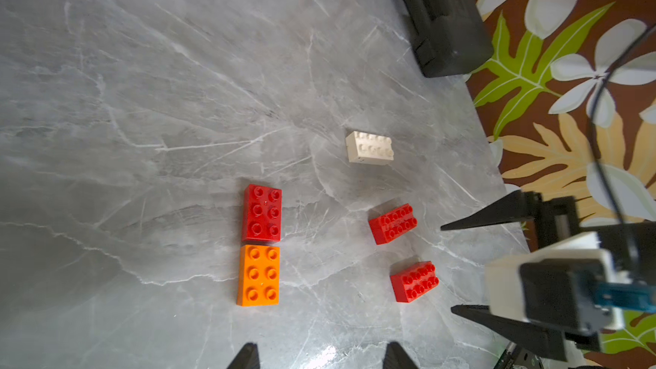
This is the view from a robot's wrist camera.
- Were the white brick at (368,147) dragged directly away from the gripper, would it drift right or left in this view?
- right
- Suppose the white brick at (368,147) and the orange lego brick at (258,289) were aligned directly in front of the lens, one behind the other. Which would hide the other, the white brick at (368,147) or the orange lego brick at (258,289)?
- the orange lego brick
- For a time-of-flight sensor at the lens, would the white brick at (368,147) or the orange lego brick at (258,289) return its echo later? Answer the orange lego brick at (258,289) or the white brick at (368,147).
- the white brick
